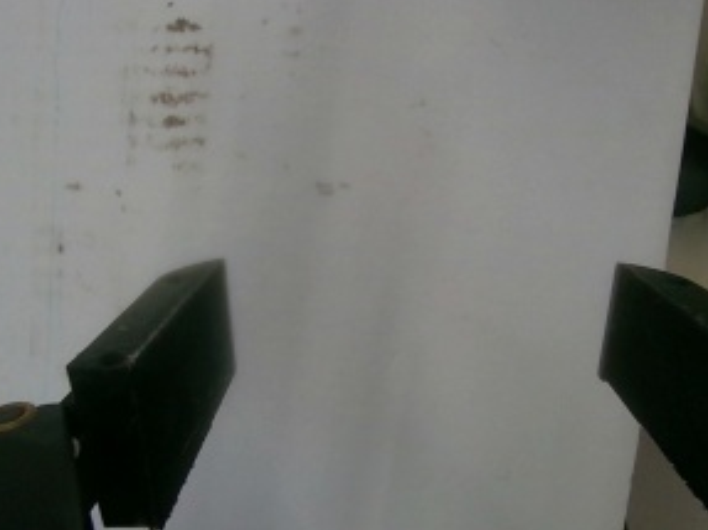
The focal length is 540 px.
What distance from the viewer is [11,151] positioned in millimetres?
271

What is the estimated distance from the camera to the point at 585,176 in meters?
0.245

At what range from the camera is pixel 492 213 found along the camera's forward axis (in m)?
0.250

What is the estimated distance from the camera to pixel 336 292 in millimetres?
258

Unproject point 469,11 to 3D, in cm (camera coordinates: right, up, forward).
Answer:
(5.3, 11.7, 24.7)

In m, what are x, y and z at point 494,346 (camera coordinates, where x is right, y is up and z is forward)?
(0.067, -0.039, 0.252)

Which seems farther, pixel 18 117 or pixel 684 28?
pixel 18 117

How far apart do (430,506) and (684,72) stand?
23.5 cm

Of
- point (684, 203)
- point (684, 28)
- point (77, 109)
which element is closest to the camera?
point (684, 28)

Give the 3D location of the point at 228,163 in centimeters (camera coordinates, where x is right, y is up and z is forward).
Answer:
(-6.0, 4.9, 26.0)

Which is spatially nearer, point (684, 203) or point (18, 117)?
point (18, 117)

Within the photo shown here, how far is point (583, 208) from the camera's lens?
9.69 inches

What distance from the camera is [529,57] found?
0.805 ft

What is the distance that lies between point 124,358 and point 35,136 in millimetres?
248

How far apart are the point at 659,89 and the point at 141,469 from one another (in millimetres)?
261

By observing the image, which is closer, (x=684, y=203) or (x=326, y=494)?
(x=326, y=494)

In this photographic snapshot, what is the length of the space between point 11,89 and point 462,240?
0.768 ft

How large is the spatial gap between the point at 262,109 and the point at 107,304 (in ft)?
0.406

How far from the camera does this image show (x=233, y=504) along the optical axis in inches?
10.55

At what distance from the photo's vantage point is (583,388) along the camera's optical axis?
24.9 cm

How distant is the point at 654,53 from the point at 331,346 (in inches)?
7.92

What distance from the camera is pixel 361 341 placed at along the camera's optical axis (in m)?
0.258

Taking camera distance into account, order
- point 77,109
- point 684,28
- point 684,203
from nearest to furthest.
1. point 684,28
2. point 77,109
3. point 684,203
